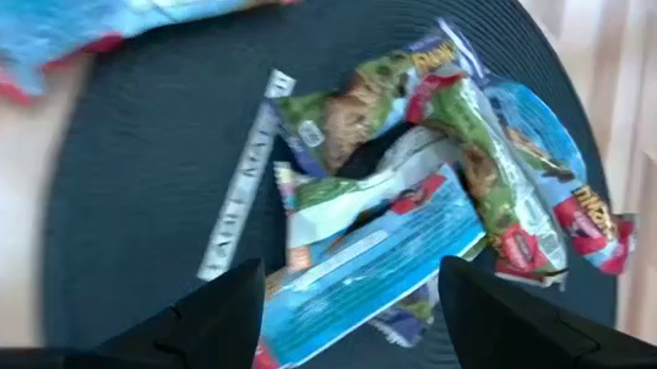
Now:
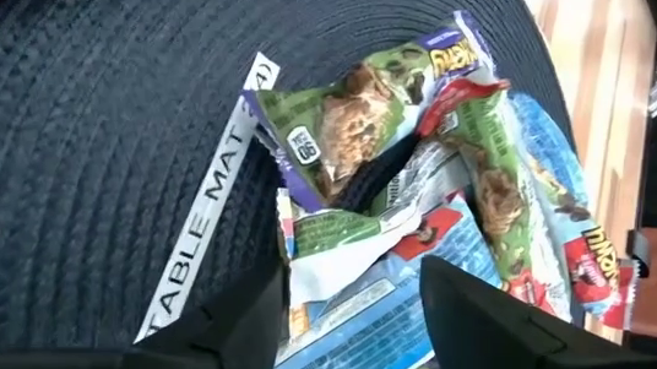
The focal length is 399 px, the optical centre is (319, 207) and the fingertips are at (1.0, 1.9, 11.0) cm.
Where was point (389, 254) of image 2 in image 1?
[386, 211]
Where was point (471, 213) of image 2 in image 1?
[456, 179]
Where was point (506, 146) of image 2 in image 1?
[474, 123]
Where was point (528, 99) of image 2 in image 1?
[517, 85]
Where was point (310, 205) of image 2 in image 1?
[317, 175]
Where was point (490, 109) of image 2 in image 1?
[456, 95]
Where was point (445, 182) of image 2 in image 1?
[433, 156]
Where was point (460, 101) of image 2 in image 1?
[434, 91]
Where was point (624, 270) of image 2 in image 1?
[624, 224]
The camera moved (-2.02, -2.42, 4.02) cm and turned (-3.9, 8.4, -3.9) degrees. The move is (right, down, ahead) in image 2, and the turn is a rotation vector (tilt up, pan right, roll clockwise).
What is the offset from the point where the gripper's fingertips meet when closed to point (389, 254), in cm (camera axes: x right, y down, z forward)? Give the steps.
In image 1: (386, 211)
Lens distortion: small
With the camera's turn undone = (386, 211) rotated by (3.9, -8.4, 3.9) degrees = (327, 186)
Shift in y = 186 − 254 = -68 px
Pixels from centre = 186 − 207 = -21 px
Depth = (focal length × move down − pixels from centre × move ahead) / shift = (399 × (-2.42) − (-21) × 4.02) / (-68) = (-965.58 − (-84.42)) / (-68) = -881.16 / (-68) = 13.0 cm
Right of the camera = (x − centre x) × depth / focal length = (389 − 319) × 13.0 / 399 = 2.3 cm
Down from the camera = (y − centre y) × depth / focal length = (254 − 207) × 13.0 / 399 = 1.5 cm
From the fingertips = (right, down, depth) − fingertips = (2.3, 1.5, 13.0) − (1.0, 1.9, 11.0) = (1.3, -0.4, 2.0) cm
Between the fingers? no
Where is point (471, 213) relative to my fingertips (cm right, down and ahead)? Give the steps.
In image 1: (456, 179)
Lens distortion: small
With the camera's turn undone = (456, 179) rotated by (3.9, -8.4, 3.9) degrees = (396, 160)
Shift in x = 396 − 471 = -75 px
Pixels from centre = 396 − 319 = 77 px
Depth = (focal length × move right − pixels from centre × move ahead) / shift = (399 × (-2.02) − 77 × 4.02) / (-75) = (-805.98 − 309.54) / (-75) = -1115.52 / (-75) = 14.9 cm
Right of the camera = (x − centre x) × depth / focal length = (471 − 319) × 14.9 / 399 = 5.7 cm
Down from the camera = (y − centre y) × depth / focal length = (213 − 207) × 14.9 / 399 = 0.2 cm
From the fingertips = (right, down, depth) − fingertips = (5.7, 0.2, 14.9) − (1.0, 1.9, 11.0) = (4.7, -1.7, 3.9) cm
Between the fingers? no
